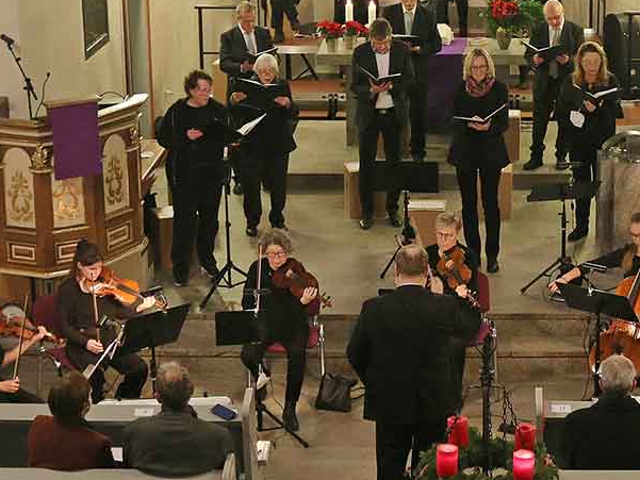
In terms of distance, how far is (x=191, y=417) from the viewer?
24.5ft

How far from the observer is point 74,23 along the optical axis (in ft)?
40.0

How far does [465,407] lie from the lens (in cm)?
1013

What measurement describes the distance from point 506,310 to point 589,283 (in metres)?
0.59

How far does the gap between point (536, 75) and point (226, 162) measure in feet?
10.5

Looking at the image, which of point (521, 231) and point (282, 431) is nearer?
point (282, 431)

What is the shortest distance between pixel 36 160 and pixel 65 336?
1476 millimetres

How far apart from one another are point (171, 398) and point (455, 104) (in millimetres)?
4482

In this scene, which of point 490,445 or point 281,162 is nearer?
point 490,445

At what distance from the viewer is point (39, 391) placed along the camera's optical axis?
1034cm

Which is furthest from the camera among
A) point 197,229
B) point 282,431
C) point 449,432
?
point 197,229

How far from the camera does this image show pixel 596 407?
7431 millimetres

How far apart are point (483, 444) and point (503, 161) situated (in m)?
4.81

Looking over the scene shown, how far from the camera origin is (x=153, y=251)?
1202cm

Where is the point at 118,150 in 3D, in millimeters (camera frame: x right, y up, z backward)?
(-1341, 600, -11029)

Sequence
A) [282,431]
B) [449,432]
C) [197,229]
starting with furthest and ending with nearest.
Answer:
[197,229]
[282,431]
[449,432]

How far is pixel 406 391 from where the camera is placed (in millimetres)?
7933

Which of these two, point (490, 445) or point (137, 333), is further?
point (137, 333)

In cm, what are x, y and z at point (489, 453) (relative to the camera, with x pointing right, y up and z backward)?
(70, -89, -681)

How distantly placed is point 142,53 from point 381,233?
11.1 ft

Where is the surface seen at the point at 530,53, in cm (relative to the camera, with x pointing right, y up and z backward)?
(172, 152, -1320)

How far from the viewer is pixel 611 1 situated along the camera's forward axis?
17128 mm

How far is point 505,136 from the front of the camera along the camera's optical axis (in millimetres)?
13113
